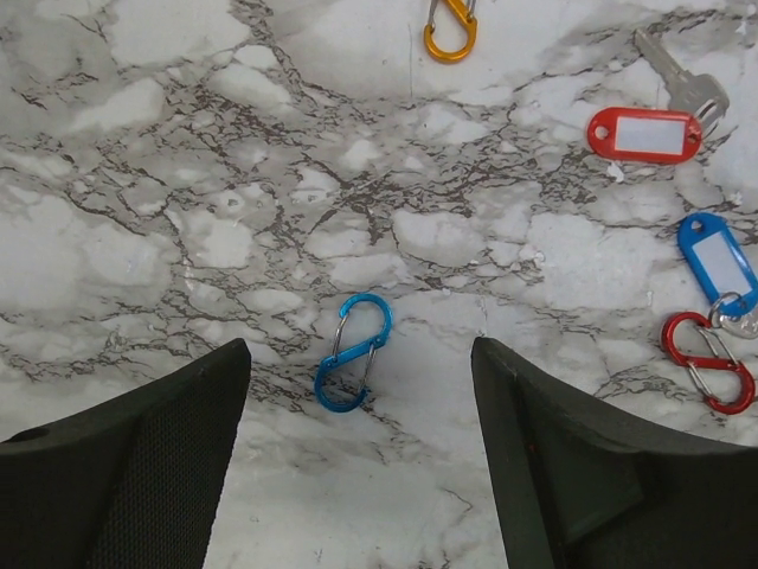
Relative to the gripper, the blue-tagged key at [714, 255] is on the right.
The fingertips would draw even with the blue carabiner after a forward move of 0.023 meters.
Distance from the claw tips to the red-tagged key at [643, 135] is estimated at 0.158 meters.
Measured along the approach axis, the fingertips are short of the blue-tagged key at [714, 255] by 0.058 meters.
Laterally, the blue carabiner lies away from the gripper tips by 0.012 meters to the left.
